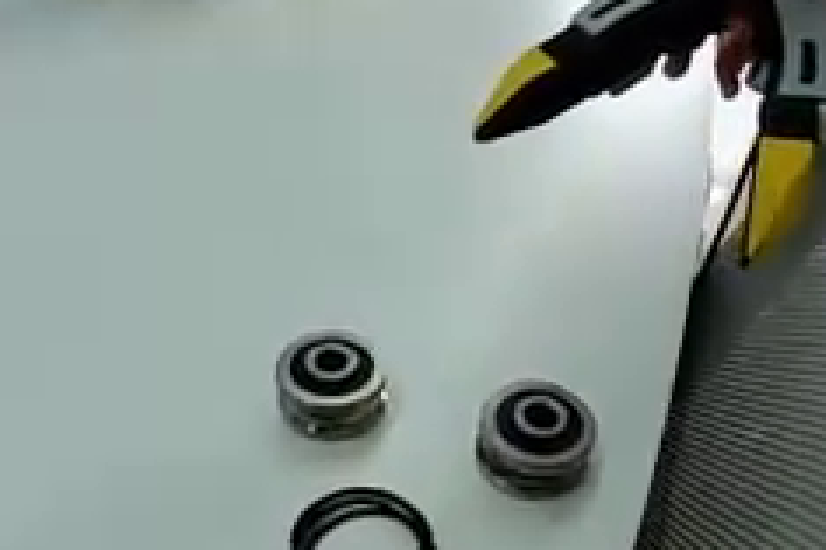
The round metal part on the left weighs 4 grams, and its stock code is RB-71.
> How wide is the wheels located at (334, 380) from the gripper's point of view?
40 mm
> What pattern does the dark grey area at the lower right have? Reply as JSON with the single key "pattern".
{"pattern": "thin parallel lines"}
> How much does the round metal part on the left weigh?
The round metal part on the left weighs 4 grams.
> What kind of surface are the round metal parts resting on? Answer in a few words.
A smooth, pale surface
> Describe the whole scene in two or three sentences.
Two round metal parts with dark rings and central holes sit on a plain pale surface, with thin black rings partly in view at the bottom edge. A gripper with yellow and black tips reaches in from the upper right. Beyond the right edge of the surface is a dark grey area covered in fine lines.
